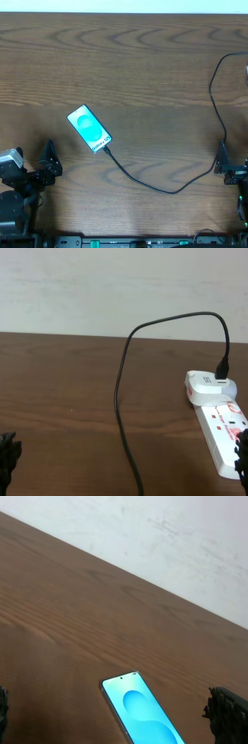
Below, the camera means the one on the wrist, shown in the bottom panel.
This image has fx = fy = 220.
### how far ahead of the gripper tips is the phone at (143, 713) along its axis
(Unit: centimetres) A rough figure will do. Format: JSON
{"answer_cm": 13}

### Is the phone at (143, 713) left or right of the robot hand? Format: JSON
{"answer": "right"}

